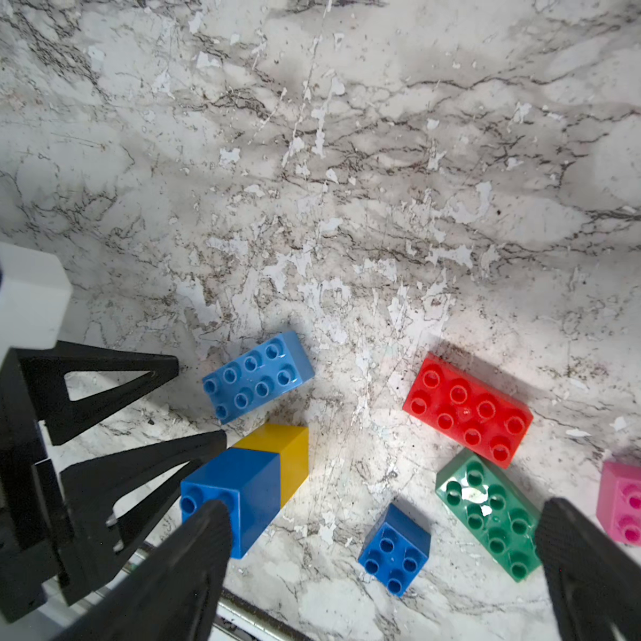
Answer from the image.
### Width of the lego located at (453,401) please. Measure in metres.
about 0.034 metres

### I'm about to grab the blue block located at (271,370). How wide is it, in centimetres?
about 3.0 centimetres

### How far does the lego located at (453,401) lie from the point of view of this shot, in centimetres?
about 19.2 centimetres

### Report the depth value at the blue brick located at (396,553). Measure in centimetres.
about 21.0 centimetres

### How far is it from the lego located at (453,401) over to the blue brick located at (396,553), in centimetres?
about 9.3 centimetres

